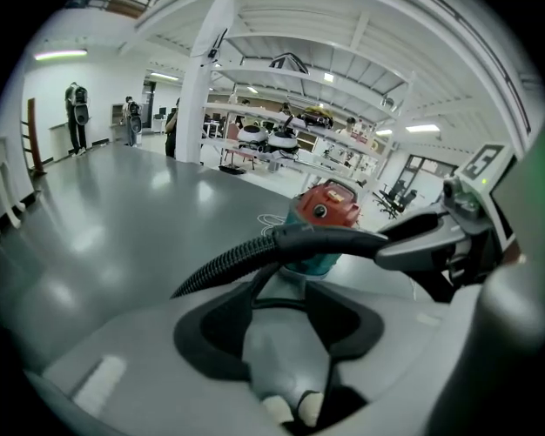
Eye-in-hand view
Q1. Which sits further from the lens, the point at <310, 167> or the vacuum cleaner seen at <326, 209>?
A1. the point at <310, 167>

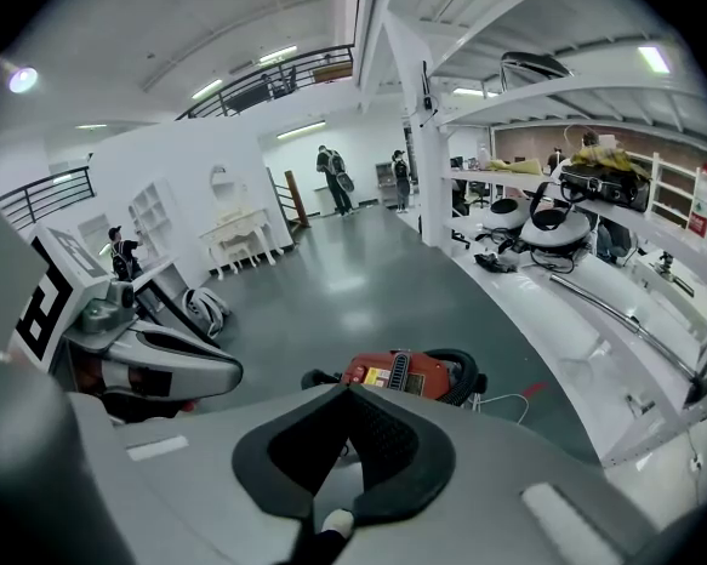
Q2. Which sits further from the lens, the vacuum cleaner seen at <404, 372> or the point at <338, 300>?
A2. the point at <338, 300>

